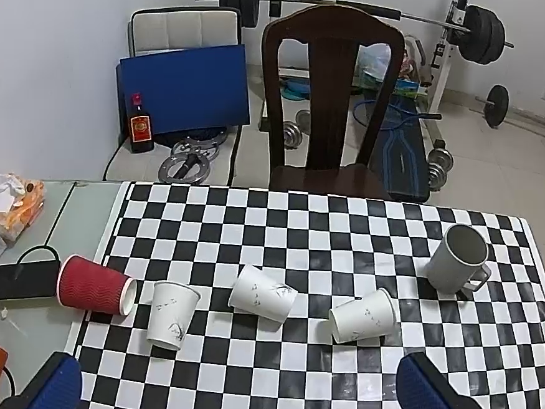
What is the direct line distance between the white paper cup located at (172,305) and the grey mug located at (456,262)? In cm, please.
approx 44.8 cm
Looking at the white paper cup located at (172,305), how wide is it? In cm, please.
6.1 cm wide.
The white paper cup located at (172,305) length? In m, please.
It's about 0.098 m long.
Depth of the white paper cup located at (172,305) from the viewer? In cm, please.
Its depth is about 54.6 cm.
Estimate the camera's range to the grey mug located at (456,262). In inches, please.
That's 21.2 in.
